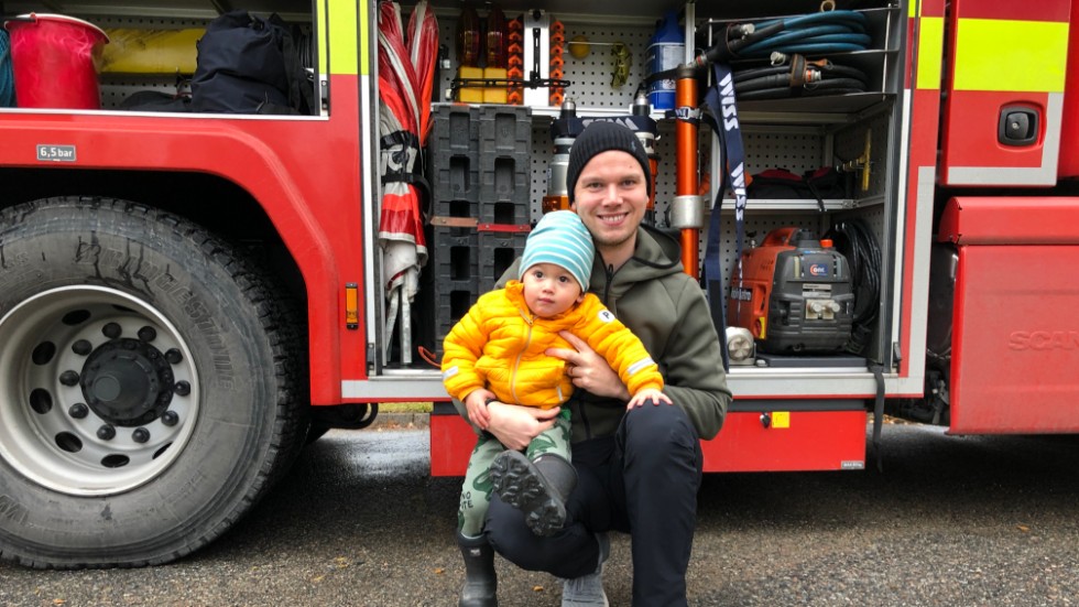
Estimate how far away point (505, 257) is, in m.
2.48
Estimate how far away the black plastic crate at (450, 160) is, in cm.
247.3
